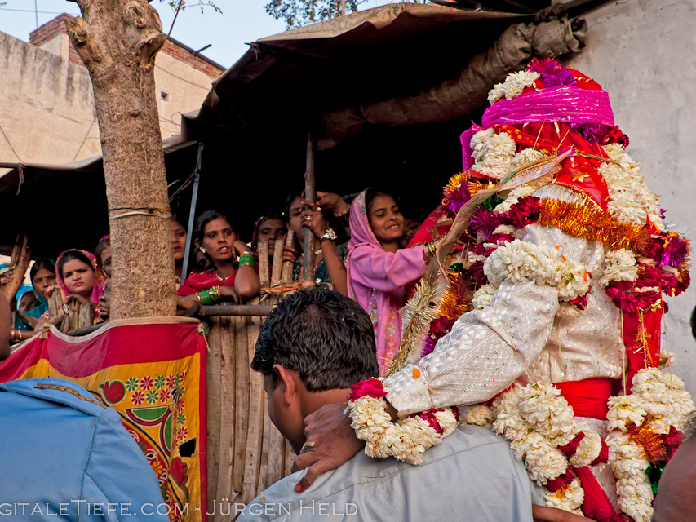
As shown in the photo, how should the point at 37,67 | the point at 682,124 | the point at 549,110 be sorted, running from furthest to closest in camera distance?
the point at 37,67 → the point at 682,124 → the point at 549,110

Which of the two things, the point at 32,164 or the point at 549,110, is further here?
the point at 32,164

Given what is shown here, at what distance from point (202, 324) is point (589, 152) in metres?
2.90

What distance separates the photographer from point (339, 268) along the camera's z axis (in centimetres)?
445

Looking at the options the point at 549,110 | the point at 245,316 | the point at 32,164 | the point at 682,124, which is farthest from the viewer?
the point at 32,164

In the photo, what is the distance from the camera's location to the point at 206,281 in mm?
5272

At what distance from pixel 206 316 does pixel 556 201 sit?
9.50 feet

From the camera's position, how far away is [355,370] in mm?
1943

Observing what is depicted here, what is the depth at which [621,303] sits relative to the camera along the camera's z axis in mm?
2038

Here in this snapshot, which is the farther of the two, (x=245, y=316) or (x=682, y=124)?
(x=245, y=316)

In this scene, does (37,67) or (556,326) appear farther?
(37,67)

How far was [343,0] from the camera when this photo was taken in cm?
509

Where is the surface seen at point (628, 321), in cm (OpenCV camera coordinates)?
(100, 22, 215)

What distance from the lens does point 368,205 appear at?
4292 millimetres

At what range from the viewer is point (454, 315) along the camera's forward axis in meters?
2.24

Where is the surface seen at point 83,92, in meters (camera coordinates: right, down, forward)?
(-6.85, -4.36, 15.35)

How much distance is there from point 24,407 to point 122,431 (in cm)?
20

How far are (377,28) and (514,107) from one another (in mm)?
1330

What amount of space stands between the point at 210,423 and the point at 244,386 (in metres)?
0.37

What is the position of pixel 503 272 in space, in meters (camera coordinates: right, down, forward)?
(0.49, 0.04, 1.90)

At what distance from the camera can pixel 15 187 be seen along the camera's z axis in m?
6.33

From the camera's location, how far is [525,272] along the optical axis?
1.86m

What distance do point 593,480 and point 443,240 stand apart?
101 centimetres
